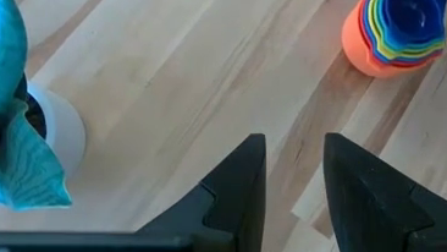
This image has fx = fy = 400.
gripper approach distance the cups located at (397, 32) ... 0.244m.
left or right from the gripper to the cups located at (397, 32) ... Right.
